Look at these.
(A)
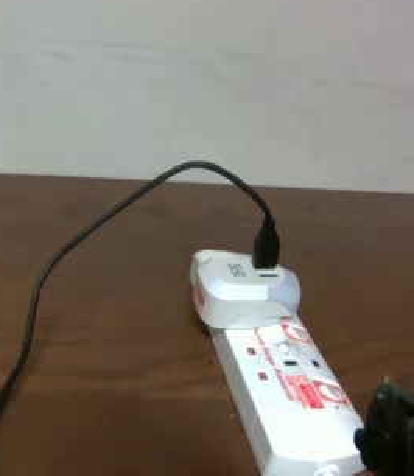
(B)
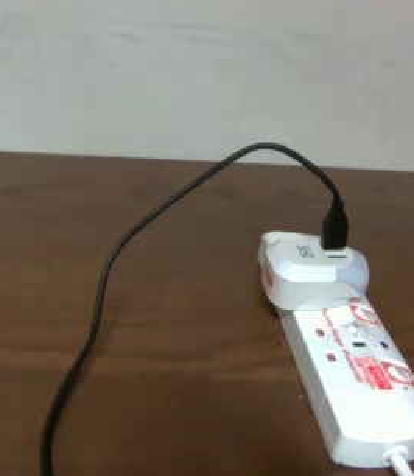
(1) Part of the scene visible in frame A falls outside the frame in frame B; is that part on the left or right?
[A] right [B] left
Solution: A
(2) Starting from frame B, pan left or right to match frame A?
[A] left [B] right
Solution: B
